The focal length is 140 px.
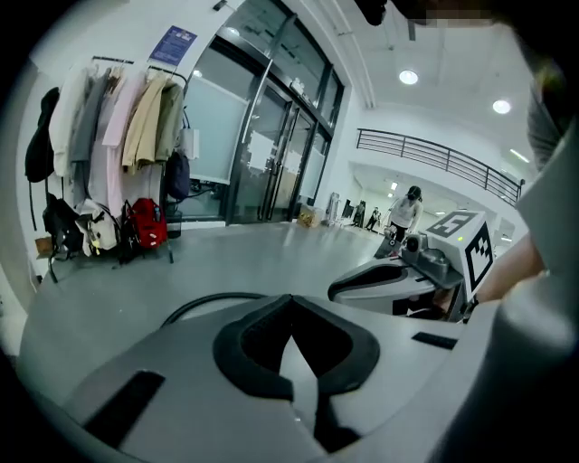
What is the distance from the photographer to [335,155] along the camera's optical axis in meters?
3.447

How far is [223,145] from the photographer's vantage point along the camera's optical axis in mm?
1582

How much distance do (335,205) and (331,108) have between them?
302.5 cm

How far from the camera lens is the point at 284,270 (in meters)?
1.315

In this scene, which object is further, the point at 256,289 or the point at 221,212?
the point at 221,212

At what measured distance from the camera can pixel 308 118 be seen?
2.457 meters

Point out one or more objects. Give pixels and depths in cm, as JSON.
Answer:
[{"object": "hose", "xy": [207, 298], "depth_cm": 72.5}]

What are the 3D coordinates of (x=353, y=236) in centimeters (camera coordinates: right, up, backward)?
(194.3, -23.6, -388.9)

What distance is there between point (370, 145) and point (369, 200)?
4977 millimetres

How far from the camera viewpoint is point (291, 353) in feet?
1.836

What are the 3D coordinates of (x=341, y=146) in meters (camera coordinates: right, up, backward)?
(1.532, 2.389, -3.483)

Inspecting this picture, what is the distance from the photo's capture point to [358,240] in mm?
3506

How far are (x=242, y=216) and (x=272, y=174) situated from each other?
3.129ft

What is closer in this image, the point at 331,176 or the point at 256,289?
the point at 256,289

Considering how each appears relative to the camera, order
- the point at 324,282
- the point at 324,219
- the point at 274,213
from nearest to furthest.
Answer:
the point at 324,282 → the point at 274,213 → the point at 324,219

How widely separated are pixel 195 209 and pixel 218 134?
1058 mm

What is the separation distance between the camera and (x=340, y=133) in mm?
3262
